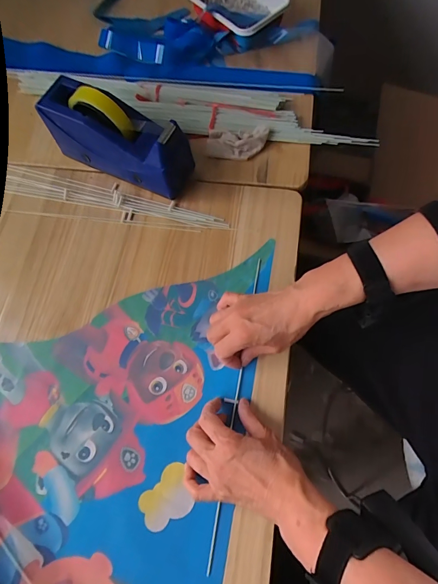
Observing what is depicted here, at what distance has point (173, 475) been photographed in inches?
15.48

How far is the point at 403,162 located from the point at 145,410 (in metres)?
1.129

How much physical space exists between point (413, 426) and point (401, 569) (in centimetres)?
23.5

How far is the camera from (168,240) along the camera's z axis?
0.502 metres

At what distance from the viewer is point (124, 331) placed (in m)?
0.454

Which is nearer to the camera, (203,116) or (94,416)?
(94,416)

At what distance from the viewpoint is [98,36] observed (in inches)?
24.04

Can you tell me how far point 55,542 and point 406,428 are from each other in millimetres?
432

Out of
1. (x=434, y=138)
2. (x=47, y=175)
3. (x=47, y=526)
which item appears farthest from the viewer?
(x=434, y=138)

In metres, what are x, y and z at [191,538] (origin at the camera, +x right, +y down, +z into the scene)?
(-0.029, 0.262, 0.372)

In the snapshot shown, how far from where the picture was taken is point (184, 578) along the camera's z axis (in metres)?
0.363

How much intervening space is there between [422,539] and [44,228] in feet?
1.825

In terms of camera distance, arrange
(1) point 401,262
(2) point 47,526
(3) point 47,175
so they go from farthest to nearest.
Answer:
(3) point 47,175, (2) point 47,526, (1) point 401,262

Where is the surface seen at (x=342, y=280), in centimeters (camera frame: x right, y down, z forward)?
(11.8, -1.1, 33.5)

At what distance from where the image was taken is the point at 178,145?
0.471 meters

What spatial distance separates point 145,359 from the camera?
442 mm

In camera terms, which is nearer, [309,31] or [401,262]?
[401,262]

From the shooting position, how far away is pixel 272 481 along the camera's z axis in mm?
323

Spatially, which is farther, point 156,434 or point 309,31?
point 309,31

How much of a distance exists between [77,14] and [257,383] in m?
0.761

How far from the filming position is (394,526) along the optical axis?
290 mm

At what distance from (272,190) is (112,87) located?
0.320m

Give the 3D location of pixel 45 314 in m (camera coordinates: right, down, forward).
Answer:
(-0.231, 0.030, 0.466)
